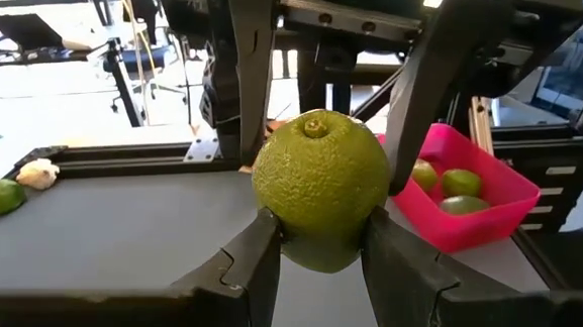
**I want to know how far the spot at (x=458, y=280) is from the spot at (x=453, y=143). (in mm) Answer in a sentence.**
The distance separating the spot at (x=458, y=280) and the spot at (x=453, y=143) is roughly 472 millimetres.

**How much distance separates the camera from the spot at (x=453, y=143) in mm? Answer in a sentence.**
Relative to the camera, the spot at (x=453, y=143) sits at a depth of 481 millimetres.

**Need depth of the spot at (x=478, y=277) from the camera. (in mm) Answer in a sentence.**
From the look of it, the spot at (x=478, y=277) is 62 millimetres from the camera.

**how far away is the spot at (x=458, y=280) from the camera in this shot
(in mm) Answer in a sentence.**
The range from the camera to the spot at (x=458, y=280) is 60 millimetres.

